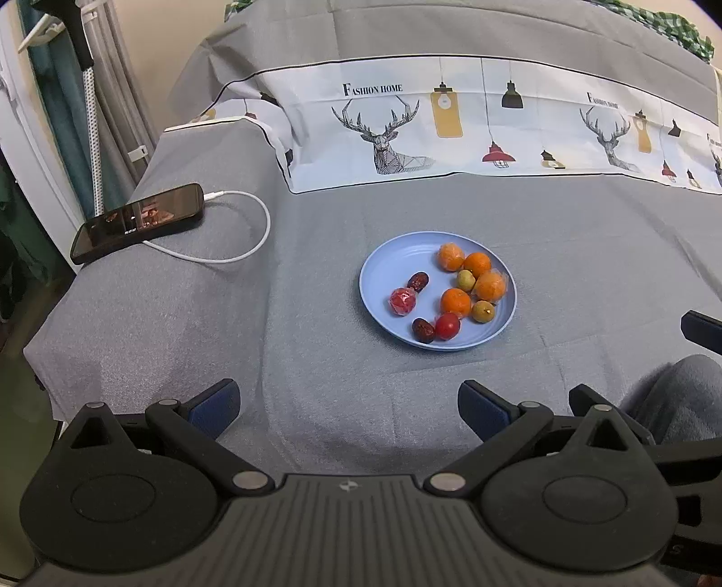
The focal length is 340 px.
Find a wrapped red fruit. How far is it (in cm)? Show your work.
Pixel: (401, 301)
Endpoints: (400, 315), (404, 287)
Span in the image = √((404 − 400)² + (315 − 287)²) = 28 px
Actual span ≈ 3.4 cm
Depth = focal length × actual span / span in the image = 340 × 3.4 / 28 = 41.3 cm
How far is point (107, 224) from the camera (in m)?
0.30
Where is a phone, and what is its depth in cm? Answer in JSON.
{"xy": [138, 221], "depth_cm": 30.1}
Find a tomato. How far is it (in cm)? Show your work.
Pixel: (447, 325)
Endpoints: (447, 312), (447, 340)
Span in the image = 340 − 312 = 28 px
Actual span ≈ 3.1 cm
Depth = focal length × actual span / span in the image = 340 × 3.1 / 28 = 37.6 cm
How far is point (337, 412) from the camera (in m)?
0.34
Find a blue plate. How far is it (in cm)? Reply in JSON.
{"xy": [392, 266], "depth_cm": 45.2}
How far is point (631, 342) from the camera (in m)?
0.33
